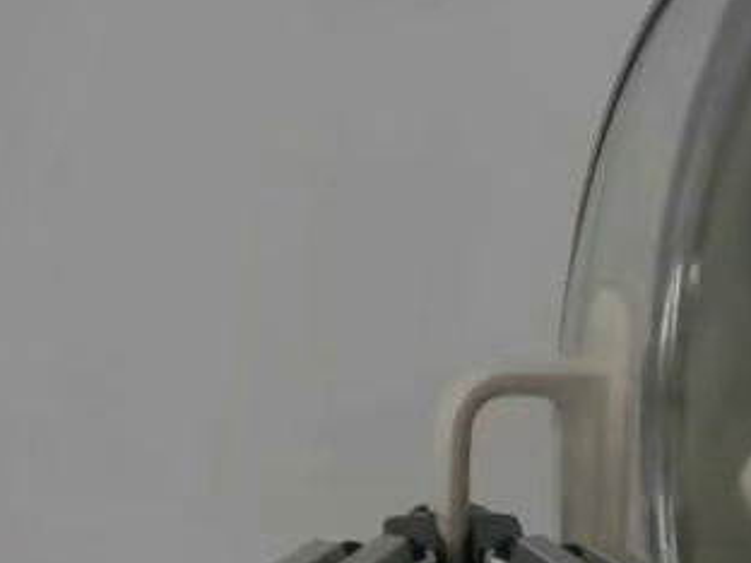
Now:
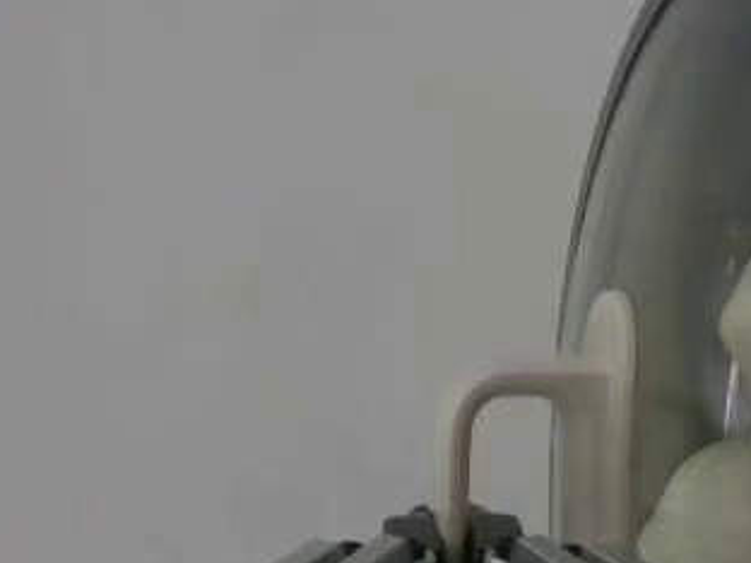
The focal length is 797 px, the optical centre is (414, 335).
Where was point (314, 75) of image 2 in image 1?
[373, 43]
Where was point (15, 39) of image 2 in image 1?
[78, 5]
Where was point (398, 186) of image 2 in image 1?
[456, 155]
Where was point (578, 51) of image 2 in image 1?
[640, 21]
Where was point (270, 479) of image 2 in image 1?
[324, 446]
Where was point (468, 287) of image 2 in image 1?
[524, 257]
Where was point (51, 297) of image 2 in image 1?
[110, 260]
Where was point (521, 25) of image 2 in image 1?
out of view
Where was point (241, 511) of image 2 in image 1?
[295, 476]
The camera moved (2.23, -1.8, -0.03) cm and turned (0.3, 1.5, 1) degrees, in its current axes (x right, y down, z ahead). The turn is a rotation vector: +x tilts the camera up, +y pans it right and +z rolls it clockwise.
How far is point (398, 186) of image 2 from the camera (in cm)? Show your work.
In image 1: (456, 155)
Lens distortion: small
Corrected for the turn = (456, 155) rotated by (-0.3, -1.5, -1) degrees = (432, 159)
Shift in x = 432 - 398 = 34 px
Pixels from centre = 432 - 414 = 18 px
Depth = (focal length · move right - pixels from centre · move ahead) / shift = (797 · 2.23 - 18 · (-0.03)) / 34 = (1777.31 - (-0.54)) / 34 = 1777.85 / 34 = 52.3 cm
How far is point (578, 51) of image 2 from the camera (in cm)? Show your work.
In image 1: (640, 21)
Lens distortion: small
Corrected for the turn = (640, 21) rotated by (-0.3, -1.5, -1) degrees = (612, 24)
Shift in x = 612 - 578 = 34 px
Pixels from centre = 612 - 414 = 198 px
Depth = (focal length · move right - pixels from centre · move ahead) / shift = (797 · 2.23 - 198 · (-0.03)) / 34 = (1777.31 - (-5.94)) / 34 = 1783.25 / 34 = 52.4 cm
